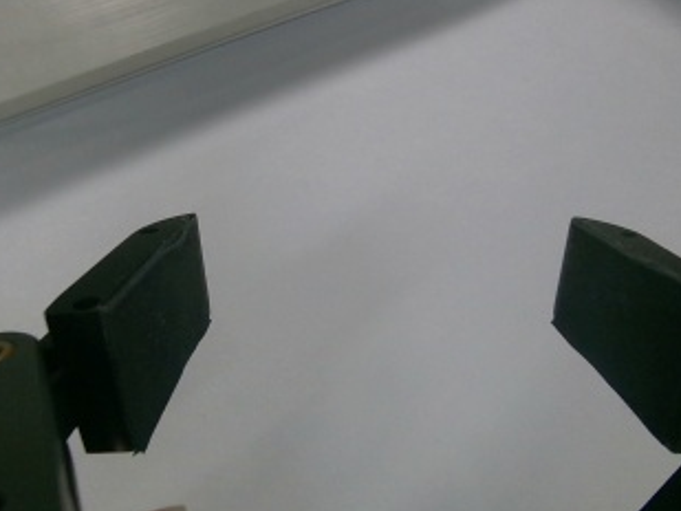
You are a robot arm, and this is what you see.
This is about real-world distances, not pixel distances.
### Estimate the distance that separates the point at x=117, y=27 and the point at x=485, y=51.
20.8 cm

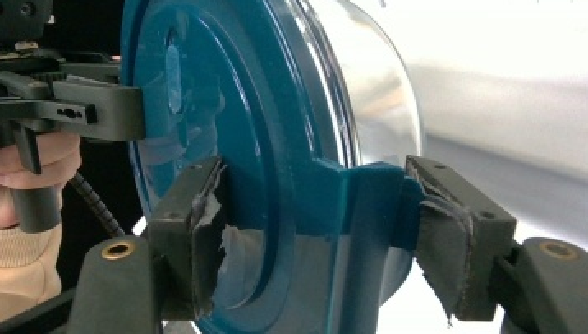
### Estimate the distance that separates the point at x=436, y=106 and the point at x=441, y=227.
29.7 cm

